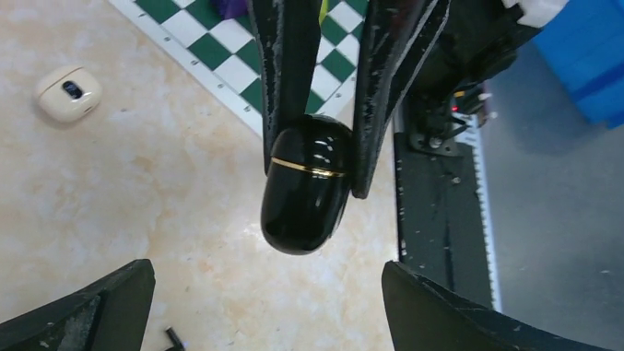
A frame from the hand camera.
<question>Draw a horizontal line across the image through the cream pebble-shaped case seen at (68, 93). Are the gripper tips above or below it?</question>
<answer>In the image, the gripper tips are below the cream pebble-shaped case seen at (68, 93).</answer>
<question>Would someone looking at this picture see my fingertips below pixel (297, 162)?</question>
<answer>Yes.</answer>
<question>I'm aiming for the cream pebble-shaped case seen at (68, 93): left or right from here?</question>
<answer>I'd say left.</answer>
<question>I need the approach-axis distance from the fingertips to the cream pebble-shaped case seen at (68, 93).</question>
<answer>0.228 meters from the fingertips.</answer>
